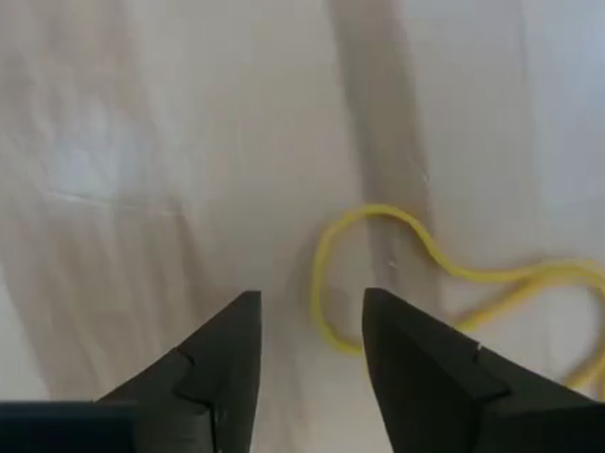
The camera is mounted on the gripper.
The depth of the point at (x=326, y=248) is 11 cm.
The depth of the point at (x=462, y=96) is 11 cm.
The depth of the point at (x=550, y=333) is 13 cm.
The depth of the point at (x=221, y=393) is 6 cm.
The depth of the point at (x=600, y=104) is 12 cm.
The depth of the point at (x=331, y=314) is 12 cm.
